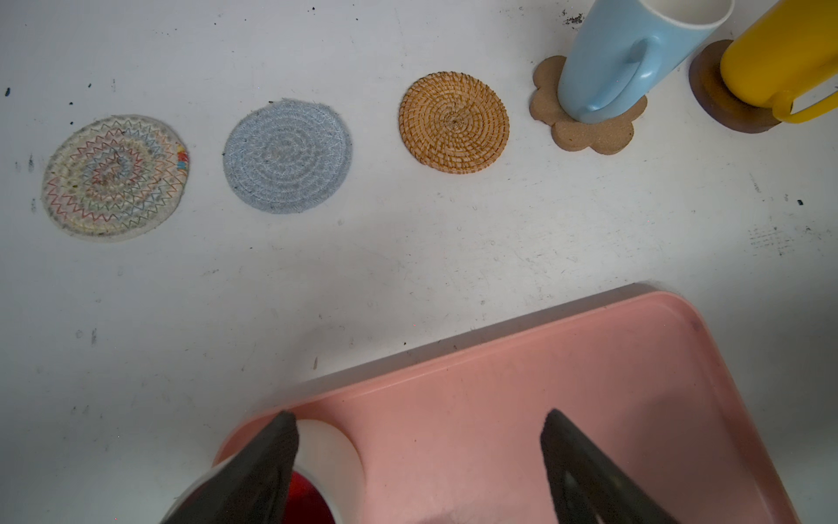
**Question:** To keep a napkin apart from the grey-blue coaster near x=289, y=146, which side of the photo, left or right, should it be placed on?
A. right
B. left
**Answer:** A

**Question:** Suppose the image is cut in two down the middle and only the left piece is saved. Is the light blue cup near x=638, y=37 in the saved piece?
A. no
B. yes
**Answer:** A

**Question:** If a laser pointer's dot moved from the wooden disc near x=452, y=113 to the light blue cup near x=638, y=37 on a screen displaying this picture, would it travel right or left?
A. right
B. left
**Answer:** A

